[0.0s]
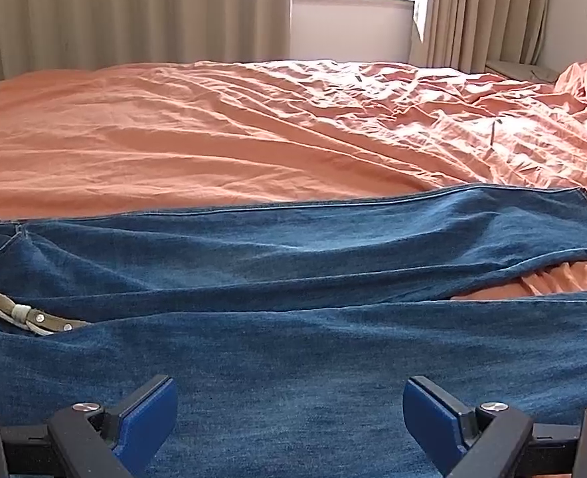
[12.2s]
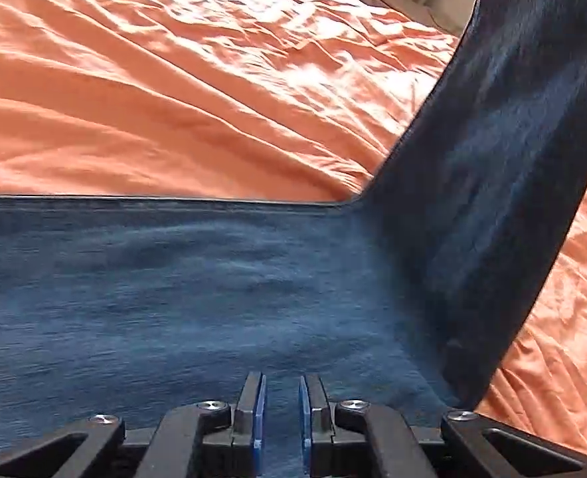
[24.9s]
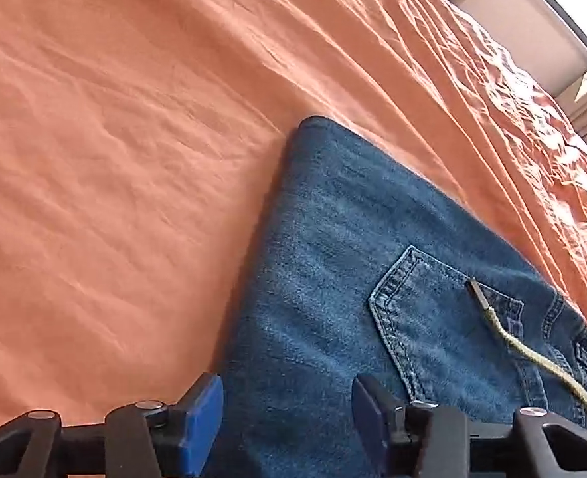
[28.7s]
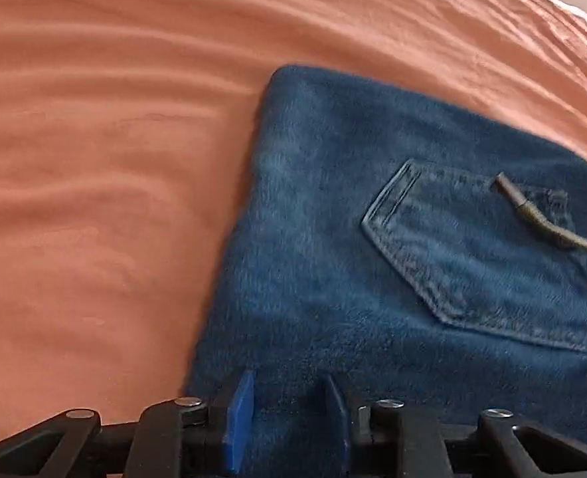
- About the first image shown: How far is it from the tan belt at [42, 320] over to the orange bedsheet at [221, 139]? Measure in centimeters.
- roughly 44.0 centimeters
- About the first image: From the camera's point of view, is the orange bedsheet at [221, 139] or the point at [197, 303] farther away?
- The orange bedsheet at [221, 139] is the more distant one.
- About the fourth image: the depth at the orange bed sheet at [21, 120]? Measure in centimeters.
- Depth: 24.7 centimeters.
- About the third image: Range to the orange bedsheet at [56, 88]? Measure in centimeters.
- It's 22.4 centimeters away.
